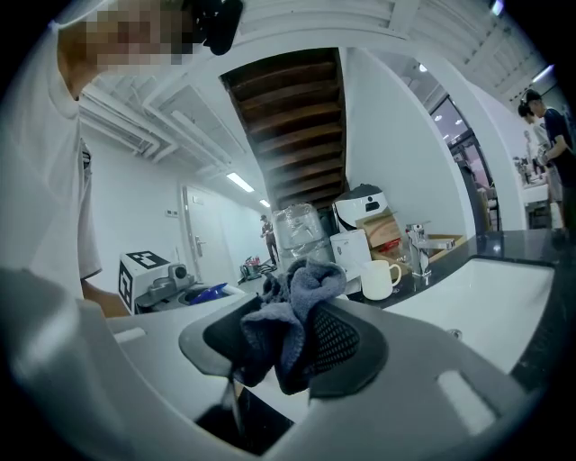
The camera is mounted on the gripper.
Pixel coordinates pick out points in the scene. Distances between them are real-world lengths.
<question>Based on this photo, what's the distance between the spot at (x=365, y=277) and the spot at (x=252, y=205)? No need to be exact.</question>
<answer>4.6 metres</answer>
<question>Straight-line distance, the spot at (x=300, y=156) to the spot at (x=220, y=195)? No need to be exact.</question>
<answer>2.1 metres</answer>
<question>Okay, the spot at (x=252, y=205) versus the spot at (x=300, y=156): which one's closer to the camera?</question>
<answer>the spot at (x=300, y=156)</answer>
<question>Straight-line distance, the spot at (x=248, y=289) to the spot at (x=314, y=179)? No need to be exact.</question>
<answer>2.3 metres</answer>
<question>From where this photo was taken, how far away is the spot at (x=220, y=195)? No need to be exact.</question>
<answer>3.0 metres</answer>
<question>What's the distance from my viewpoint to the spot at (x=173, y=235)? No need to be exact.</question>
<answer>1.5 metres</answer>
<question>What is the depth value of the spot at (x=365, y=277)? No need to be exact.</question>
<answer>0.3 metres</answer>
